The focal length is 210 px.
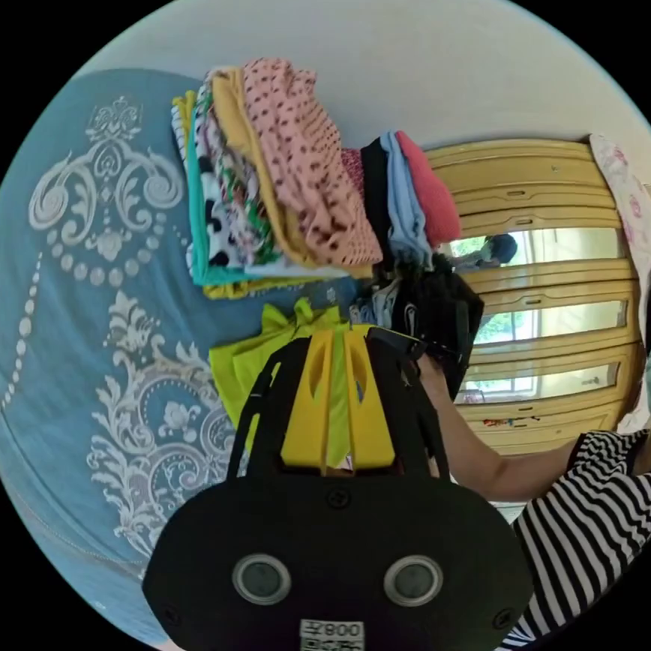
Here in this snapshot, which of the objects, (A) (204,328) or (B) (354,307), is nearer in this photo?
(A) (204,328)

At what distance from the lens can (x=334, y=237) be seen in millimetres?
179

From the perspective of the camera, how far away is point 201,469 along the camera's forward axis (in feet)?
0.774

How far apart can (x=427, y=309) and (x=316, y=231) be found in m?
0.469

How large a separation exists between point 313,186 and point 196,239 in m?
0.155

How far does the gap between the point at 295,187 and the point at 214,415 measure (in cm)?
31.6

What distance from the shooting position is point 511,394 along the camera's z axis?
0.944 meters

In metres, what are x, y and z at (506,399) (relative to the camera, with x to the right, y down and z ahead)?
(1.147, 0.451, 0.970)

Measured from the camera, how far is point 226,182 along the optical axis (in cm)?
17.8

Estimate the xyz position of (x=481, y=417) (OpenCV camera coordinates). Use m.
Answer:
(1.011, 0.583, 1.044)

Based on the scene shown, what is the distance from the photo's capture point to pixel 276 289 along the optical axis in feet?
1.393

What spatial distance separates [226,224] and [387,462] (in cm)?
27.6

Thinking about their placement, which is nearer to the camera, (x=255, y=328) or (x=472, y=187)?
(x=255, y=328)

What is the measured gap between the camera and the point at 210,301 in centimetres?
30.4

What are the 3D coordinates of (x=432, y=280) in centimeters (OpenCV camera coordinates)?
(30.7, -13.3, 55.5)

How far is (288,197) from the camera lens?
171 mm

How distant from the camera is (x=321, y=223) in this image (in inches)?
6.81

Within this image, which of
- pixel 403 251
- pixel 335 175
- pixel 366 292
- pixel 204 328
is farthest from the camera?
pixel 366 292

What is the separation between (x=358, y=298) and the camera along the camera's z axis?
0.737 meters

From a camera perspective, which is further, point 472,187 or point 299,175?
point 472,187

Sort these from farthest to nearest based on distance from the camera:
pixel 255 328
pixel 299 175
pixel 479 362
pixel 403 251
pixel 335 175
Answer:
pixel 479 362 > pixel 403 251 > pixel 255 328 > pixel 335 175 > pixel 299 175

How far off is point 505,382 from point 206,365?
4.774 ft

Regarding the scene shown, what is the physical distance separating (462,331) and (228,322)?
0.553 meters
